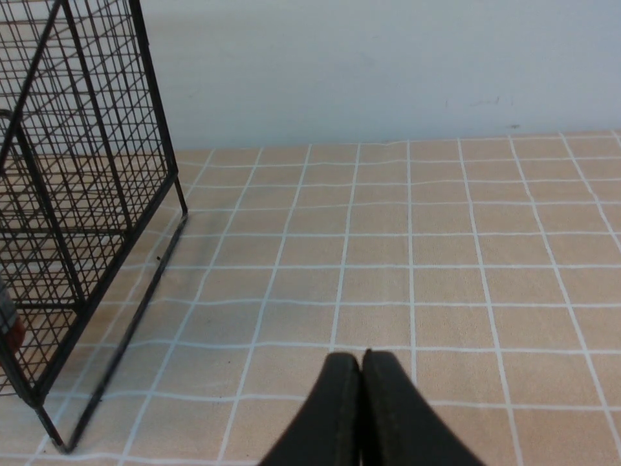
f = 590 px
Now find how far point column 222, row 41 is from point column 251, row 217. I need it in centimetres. Somewhere around 19.4 centimetres.
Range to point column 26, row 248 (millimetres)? Around 466 millimetres.
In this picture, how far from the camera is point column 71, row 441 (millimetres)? It's 310 millimetres away.
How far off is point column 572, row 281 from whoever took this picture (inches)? I'd say 15.4 inches.
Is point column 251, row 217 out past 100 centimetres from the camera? Nope
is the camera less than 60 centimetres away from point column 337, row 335 Yep
